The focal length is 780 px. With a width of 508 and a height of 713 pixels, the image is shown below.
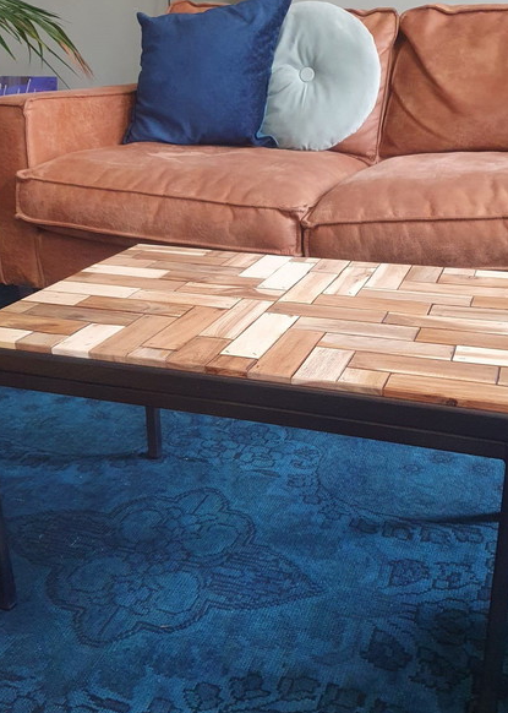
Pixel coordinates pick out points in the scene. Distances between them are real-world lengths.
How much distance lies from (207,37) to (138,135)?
0.33 metres

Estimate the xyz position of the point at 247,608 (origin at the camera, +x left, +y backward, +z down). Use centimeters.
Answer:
(1, -108, 35)

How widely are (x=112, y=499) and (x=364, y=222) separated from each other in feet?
2.52

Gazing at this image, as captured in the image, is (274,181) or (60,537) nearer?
(60,537)

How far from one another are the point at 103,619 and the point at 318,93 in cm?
159

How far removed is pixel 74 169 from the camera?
6.27 feet

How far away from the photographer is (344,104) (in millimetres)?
2129

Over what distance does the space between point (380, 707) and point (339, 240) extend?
38.8 inches

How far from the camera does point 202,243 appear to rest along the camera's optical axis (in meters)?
1.76

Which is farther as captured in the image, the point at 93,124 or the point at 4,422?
the point at 93,124

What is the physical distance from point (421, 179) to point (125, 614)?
3.69ft

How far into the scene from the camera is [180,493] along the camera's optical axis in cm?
136

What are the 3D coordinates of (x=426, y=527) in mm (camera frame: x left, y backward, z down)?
(-278, -1260, 275)

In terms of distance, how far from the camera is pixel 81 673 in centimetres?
97

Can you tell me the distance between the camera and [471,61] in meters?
2.10

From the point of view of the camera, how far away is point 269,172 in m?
1.82

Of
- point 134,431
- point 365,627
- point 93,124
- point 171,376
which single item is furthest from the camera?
point 93,124

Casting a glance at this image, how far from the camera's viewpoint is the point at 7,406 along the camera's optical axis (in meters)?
1.70

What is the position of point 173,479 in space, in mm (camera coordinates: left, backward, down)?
(146, -1402, 221)

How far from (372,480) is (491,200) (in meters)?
0.62

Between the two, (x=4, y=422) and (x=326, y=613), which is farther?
(x=4, y=422)

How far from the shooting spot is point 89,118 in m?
2.17

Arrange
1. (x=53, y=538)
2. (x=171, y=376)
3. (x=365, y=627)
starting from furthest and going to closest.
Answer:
(x=53, y=538), (x=365, y=627), (x=171, y=376)
